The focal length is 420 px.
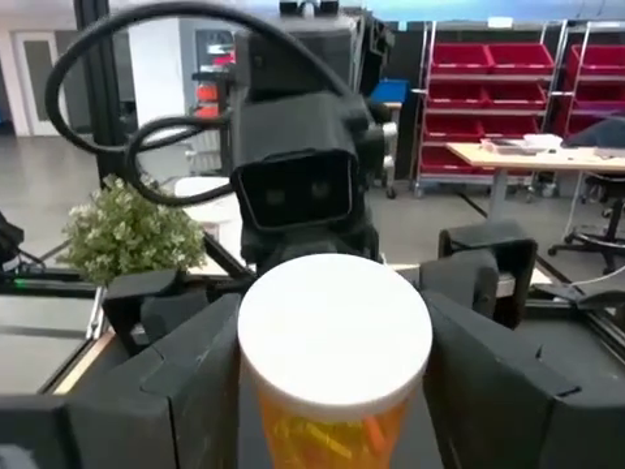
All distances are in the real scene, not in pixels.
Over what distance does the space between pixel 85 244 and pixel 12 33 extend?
5.624 m

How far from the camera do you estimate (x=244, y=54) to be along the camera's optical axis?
7.98 inches

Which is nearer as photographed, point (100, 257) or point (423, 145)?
point (100, 257)

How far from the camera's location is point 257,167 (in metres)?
0.162

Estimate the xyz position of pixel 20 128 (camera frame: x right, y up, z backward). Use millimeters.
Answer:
(-3527, 1279, -4844)

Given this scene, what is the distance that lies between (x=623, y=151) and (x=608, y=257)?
69.1cm

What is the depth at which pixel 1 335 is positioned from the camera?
191.0cm

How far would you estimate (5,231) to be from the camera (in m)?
0.683

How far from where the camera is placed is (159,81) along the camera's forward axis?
12.569 feet

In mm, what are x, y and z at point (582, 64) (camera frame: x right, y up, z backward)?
(2430, 1533, -3932)

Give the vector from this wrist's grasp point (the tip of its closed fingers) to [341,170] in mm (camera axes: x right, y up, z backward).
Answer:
(7, 44, -57)

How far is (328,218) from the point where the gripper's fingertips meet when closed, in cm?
7.9

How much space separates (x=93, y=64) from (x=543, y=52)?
4.413 meters

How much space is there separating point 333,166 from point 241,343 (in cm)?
9.2

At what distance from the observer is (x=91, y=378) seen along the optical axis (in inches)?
19.85

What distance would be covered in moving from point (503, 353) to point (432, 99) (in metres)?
4.358

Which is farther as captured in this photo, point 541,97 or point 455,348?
point 541,97

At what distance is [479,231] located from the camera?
7.52 inches

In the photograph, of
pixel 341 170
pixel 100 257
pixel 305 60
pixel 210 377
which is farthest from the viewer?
pixel 100 257

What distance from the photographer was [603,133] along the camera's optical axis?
2823 millimetres

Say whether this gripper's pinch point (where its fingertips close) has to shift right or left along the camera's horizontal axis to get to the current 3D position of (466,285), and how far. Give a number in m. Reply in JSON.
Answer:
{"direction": "right", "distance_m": 0.055}

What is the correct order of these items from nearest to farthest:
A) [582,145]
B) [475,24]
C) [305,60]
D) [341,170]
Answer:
1. [341,170]
2. [305,60]
3. [582,145]
4. [475,24]

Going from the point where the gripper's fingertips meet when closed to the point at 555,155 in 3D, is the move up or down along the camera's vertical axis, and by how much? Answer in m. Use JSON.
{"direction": "up", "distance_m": 0.474}

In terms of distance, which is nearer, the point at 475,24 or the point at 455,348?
the point at 455,348

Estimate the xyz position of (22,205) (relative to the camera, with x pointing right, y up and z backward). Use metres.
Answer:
(-2.306, 0.233, -3.198)

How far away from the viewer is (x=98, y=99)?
1.924ft

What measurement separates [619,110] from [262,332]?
4.937 meters
